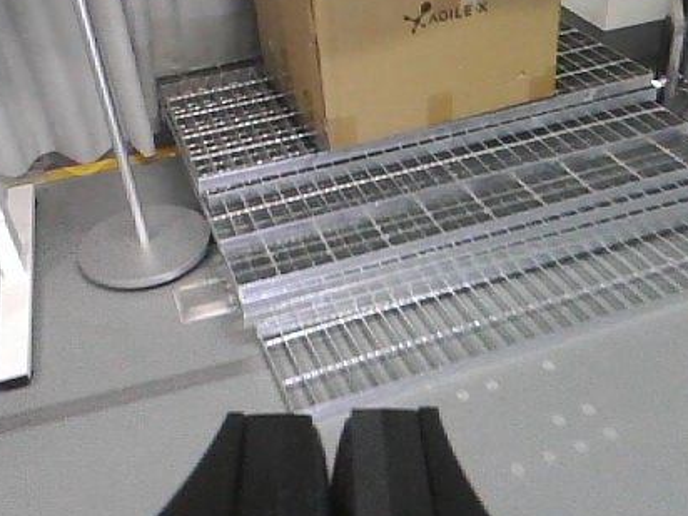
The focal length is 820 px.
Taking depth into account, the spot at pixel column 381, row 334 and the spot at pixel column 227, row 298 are 1 ft apart.
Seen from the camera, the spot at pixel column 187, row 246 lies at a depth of 5 ft.
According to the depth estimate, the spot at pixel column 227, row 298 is 5 ft from the camera.
